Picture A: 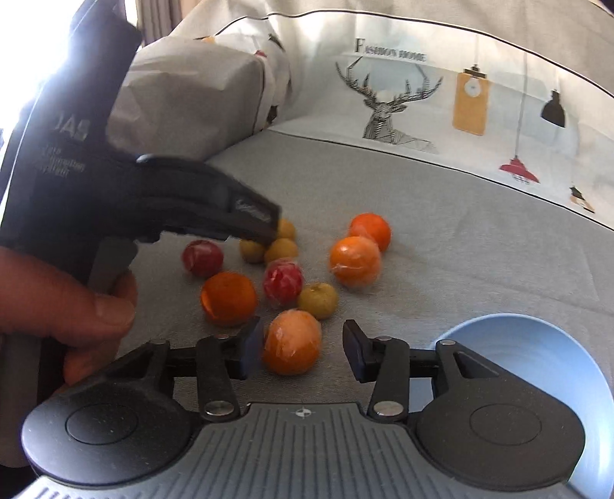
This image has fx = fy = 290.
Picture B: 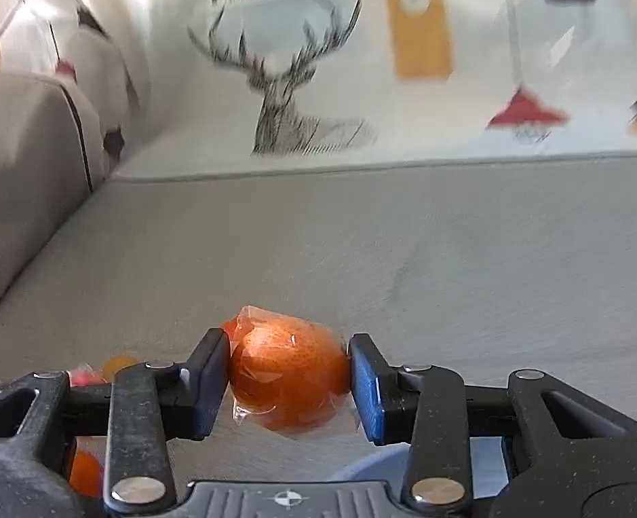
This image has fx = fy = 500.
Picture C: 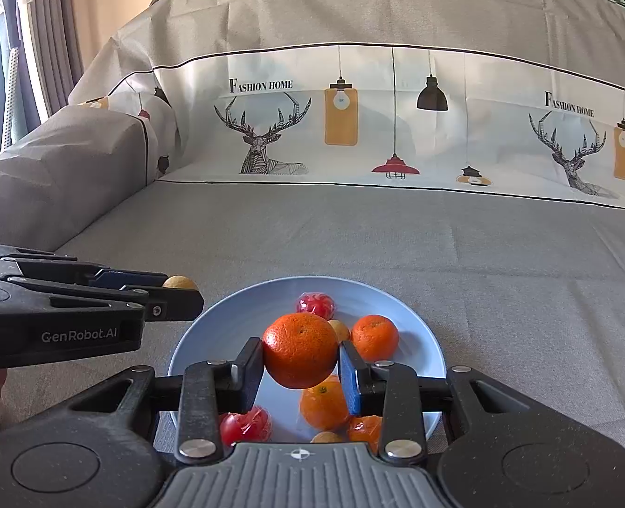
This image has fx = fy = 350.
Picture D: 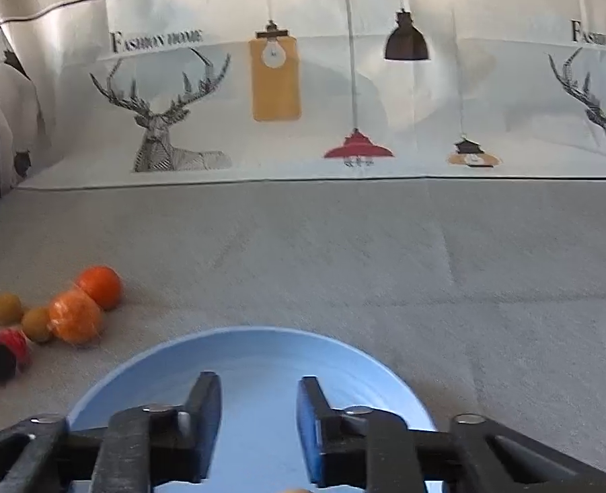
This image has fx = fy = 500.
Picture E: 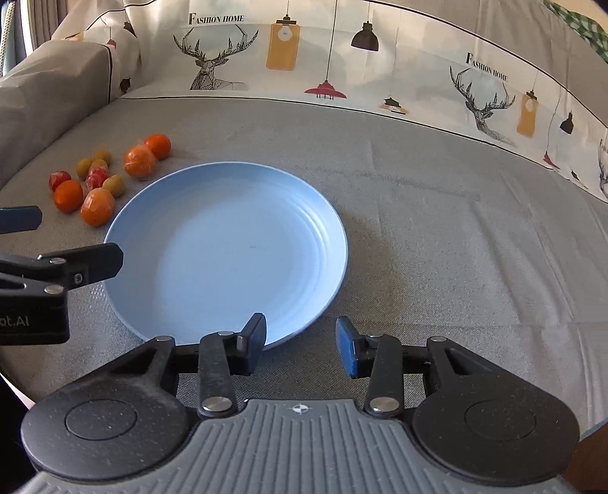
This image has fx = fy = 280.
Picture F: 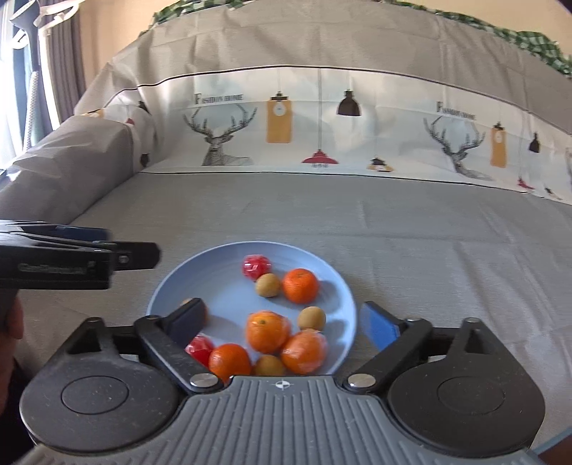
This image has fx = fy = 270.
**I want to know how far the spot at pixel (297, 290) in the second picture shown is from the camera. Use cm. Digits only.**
35.3

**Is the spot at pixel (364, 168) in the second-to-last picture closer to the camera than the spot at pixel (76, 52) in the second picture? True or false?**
True.

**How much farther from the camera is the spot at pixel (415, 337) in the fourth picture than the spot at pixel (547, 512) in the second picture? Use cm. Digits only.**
27.9

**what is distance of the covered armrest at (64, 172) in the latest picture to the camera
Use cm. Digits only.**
34.1

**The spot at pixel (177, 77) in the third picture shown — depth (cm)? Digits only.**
61.4

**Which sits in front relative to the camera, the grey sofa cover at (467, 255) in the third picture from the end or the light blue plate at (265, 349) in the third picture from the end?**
light blue plate

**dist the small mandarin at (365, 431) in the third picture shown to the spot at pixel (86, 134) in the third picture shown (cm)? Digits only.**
54.8

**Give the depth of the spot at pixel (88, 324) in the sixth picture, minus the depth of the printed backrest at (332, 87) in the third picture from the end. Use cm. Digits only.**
-53.0

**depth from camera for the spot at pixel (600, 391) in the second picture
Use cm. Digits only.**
24.7

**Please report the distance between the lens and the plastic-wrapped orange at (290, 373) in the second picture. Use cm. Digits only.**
12.4

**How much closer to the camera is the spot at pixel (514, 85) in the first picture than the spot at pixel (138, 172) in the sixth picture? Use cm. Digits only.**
24.5

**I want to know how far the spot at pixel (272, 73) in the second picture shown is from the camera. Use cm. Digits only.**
52.0

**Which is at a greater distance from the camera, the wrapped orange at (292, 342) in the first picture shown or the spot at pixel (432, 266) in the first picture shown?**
spot at pixel (432, 266) in the first picture shown

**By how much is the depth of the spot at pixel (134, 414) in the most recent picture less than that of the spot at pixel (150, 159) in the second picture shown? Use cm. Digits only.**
48.3

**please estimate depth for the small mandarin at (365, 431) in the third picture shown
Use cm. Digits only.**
18.4

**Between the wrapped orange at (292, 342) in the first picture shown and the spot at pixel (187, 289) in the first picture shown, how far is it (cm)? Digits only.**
10.4

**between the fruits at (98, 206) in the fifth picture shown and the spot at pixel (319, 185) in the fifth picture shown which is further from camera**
spot at pixel (319, 185) in the fifth picture shown

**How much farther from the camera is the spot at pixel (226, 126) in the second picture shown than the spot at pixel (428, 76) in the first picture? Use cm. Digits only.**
13.9

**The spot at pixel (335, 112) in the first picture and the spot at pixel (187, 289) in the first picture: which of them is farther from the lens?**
spot at pixel (335, 112) in the first picture

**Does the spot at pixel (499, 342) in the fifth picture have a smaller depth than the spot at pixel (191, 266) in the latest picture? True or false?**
True.

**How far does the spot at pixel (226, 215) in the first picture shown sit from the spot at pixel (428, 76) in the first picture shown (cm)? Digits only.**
46.3

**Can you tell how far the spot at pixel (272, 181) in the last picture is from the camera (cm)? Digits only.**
51.0

